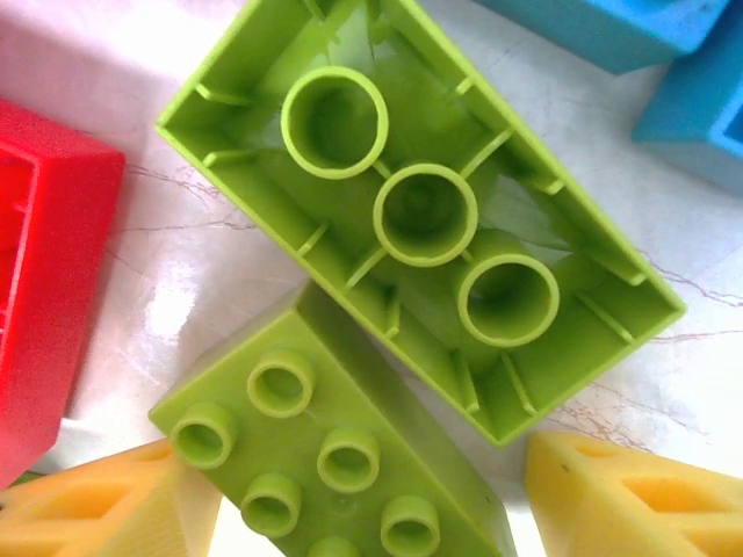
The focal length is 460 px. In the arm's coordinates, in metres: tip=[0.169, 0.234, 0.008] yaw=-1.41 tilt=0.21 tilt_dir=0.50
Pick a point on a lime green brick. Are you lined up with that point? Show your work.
Lime green brick: at (297, 420)
Spot straight below the gripper: (373, 452)
Gap right in the image ≈ -0.009 m
Gap up in the image ≈ 0.022 m
Image right, in the arm's axes = (cos(yaw), sin(yaw)) = (cos(-1.41), sin(-1.41)) = (0.160, -0.987)
Image up, in the arm's axes = (-sin(yaw), cos(yaw)) = (0.987, 0.160)
Move = gap right * image right + gap up * image up = -0.009 * (0.160, -0.987) + 0.022 * (0.987, 0.160) = (0.020, 0.012) m
New position = tip + move = (0.169, 0.234) + (0.020, 0.012) = (0.189, 0.246) m
Distance to move = sqrt(0.020^2 + 0.012^2) = 0.023 m
Lined up (within 0.02 m)? 0.023 >= 0.02, so no
